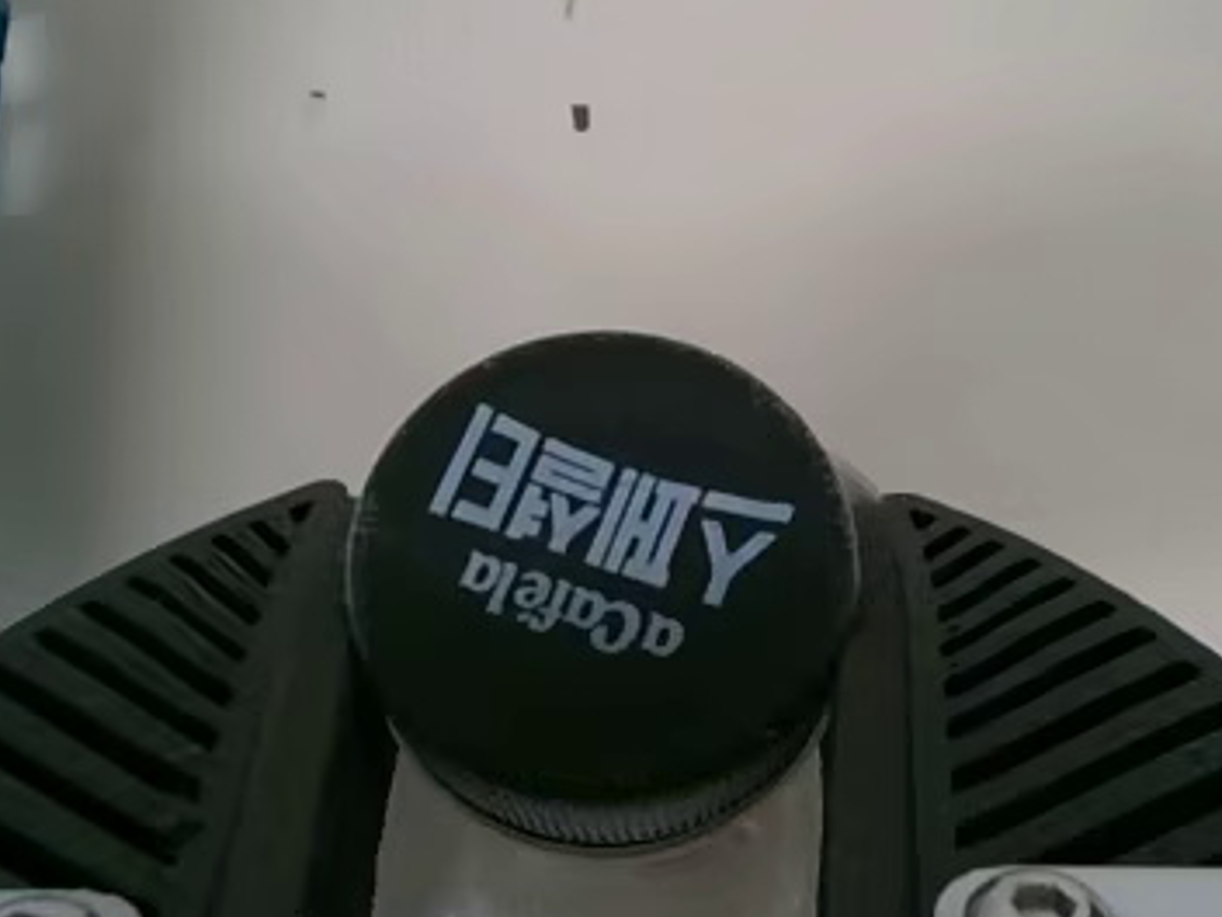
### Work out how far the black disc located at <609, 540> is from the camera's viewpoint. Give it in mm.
105 mm

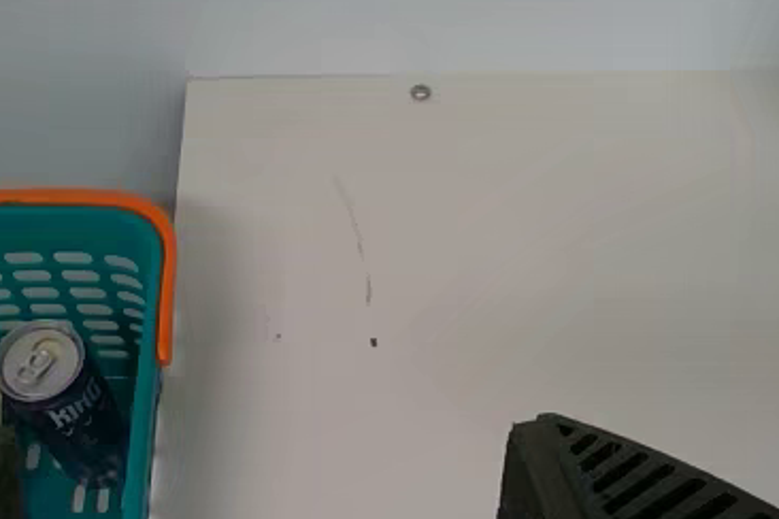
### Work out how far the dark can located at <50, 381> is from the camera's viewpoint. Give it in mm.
485 mm

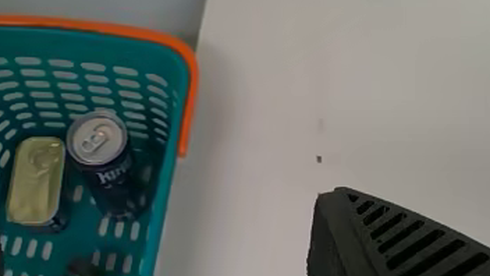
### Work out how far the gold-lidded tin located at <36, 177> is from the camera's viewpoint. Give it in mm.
587 mm

